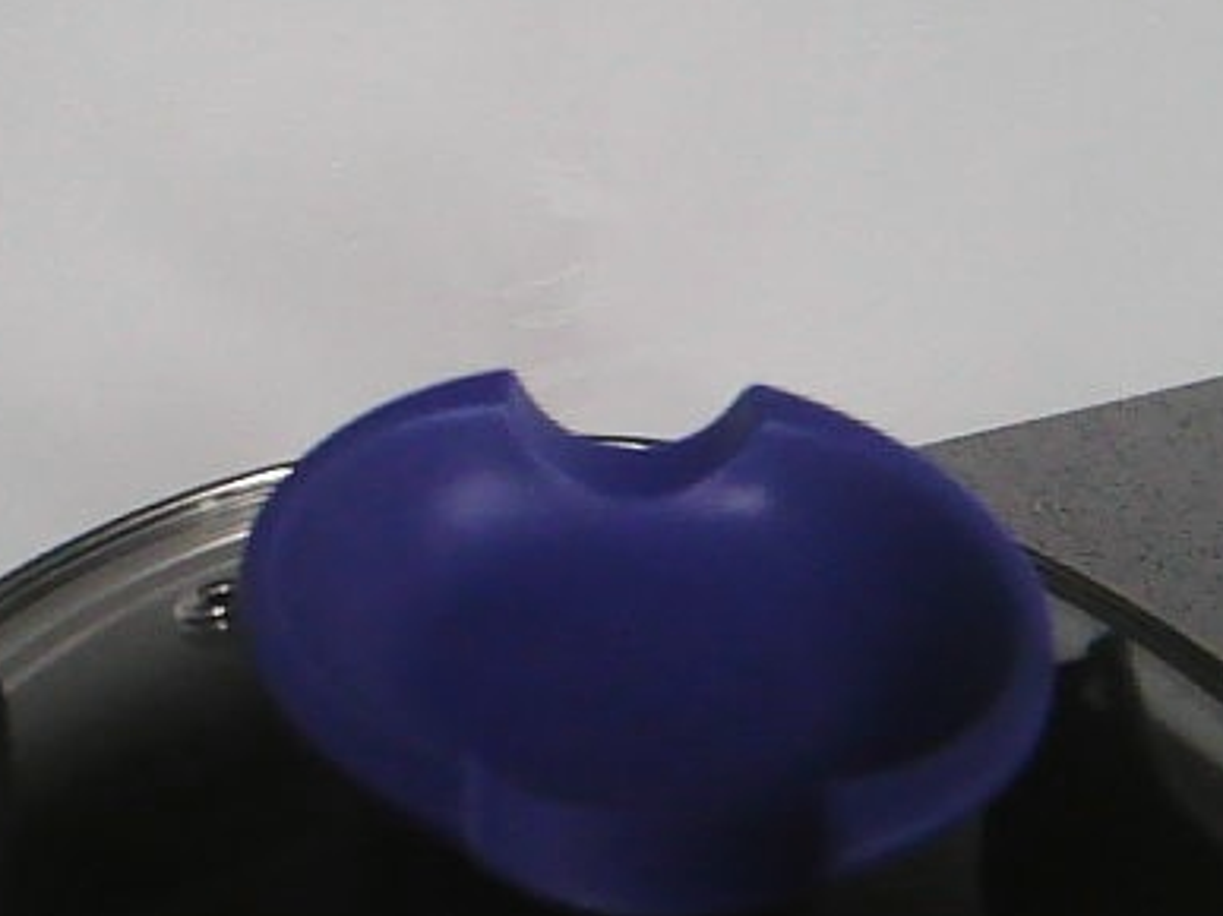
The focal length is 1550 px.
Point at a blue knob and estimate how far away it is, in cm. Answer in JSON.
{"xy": [687, 680], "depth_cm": 12.2}
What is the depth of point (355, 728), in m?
0.101
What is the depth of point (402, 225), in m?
0.395
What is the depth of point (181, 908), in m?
0.207
